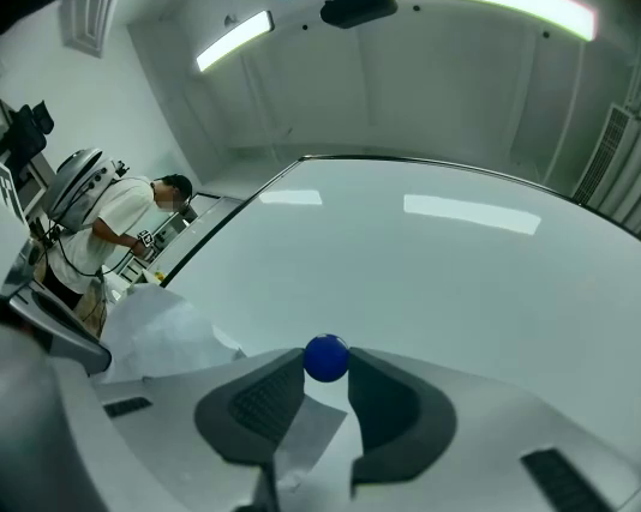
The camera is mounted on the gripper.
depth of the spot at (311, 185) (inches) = 12.1
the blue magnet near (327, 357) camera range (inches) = 4.0
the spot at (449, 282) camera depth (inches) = 5.5
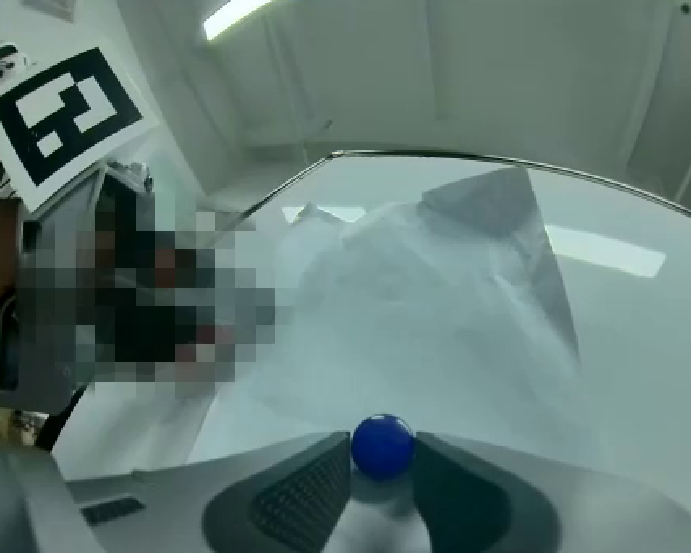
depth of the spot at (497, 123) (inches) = 52.4
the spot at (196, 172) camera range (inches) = 109.4
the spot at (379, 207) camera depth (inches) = 9.2
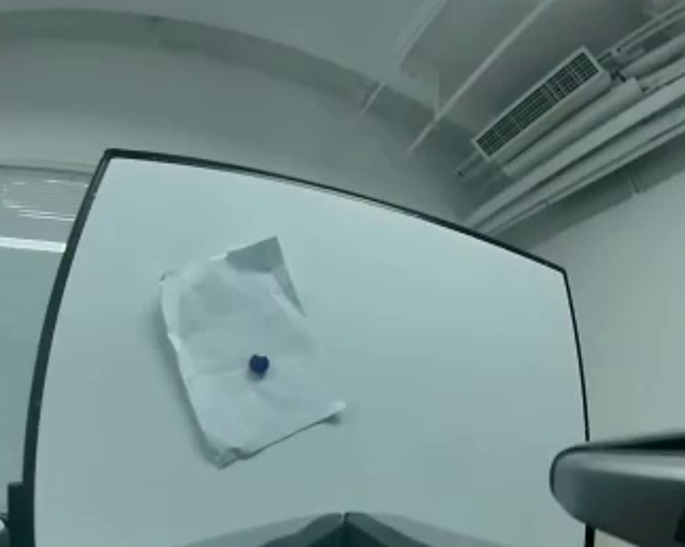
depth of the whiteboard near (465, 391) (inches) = 21.7
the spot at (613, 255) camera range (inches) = 66.3
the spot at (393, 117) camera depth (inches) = 88.3
